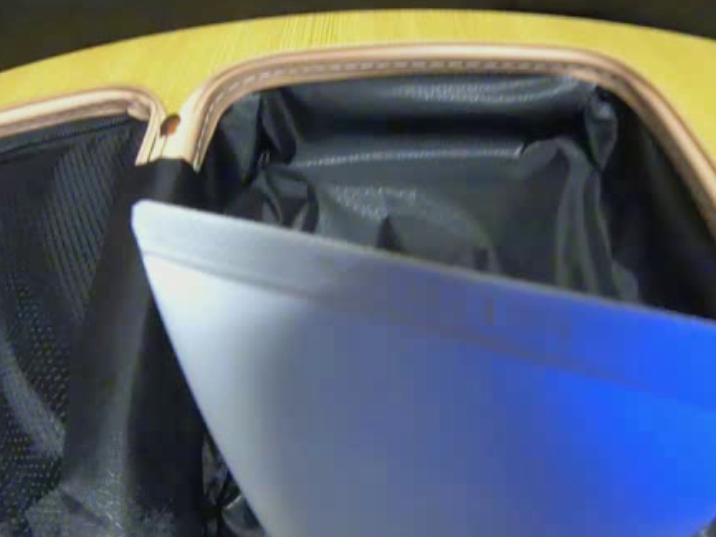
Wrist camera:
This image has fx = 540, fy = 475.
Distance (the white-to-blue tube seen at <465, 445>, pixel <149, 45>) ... 45.9 cm
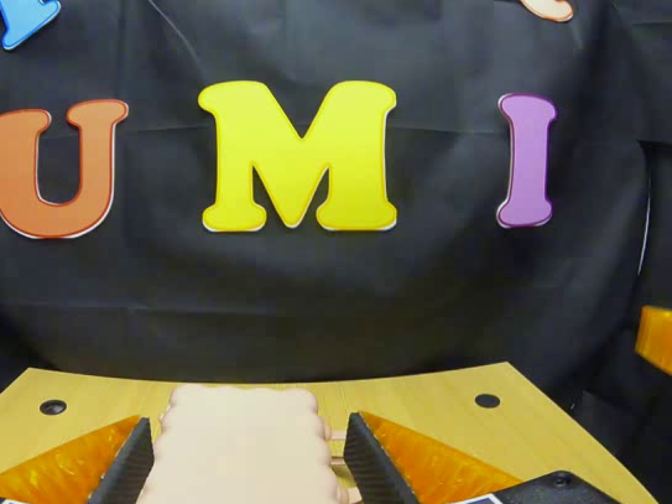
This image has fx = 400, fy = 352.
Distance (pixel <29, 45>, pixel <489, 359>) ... 125.3 cm
